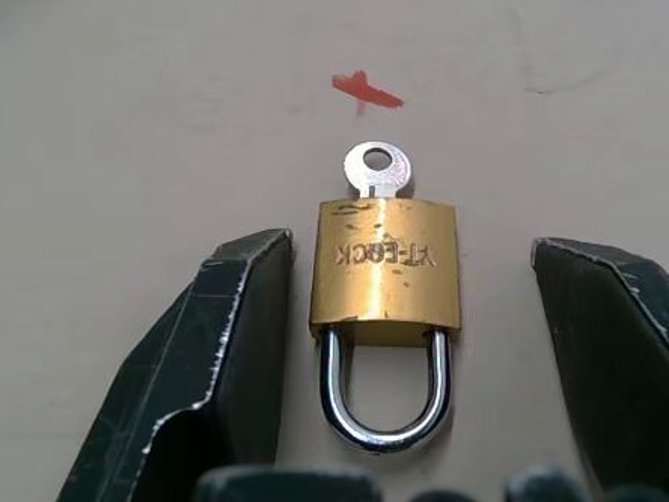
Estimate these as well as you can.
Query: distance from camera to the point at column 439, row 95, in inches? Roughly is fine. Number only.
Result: 5
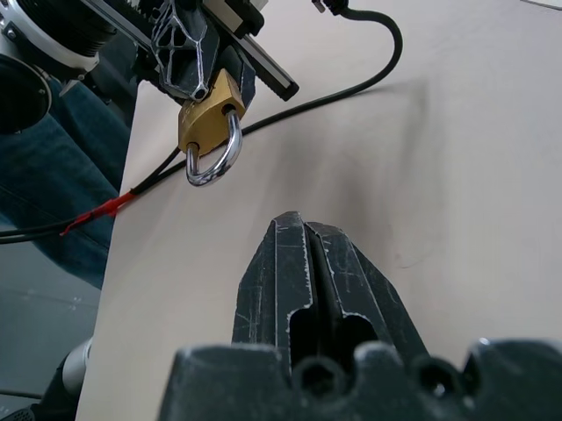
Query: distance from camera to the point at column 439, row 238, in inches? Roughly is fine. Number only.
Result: 6
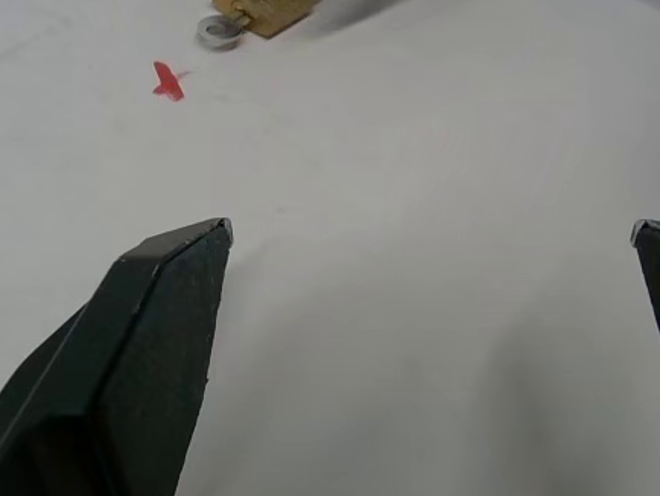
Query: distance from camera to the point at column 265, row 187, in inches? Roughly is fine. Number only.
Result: 5
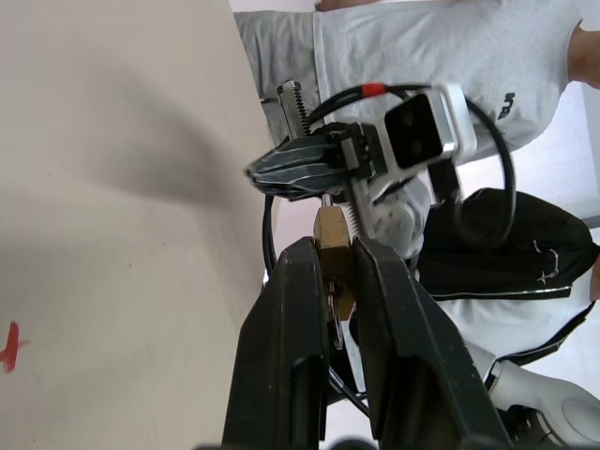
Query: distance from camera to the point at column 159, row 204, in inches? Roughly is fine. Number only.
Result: 9
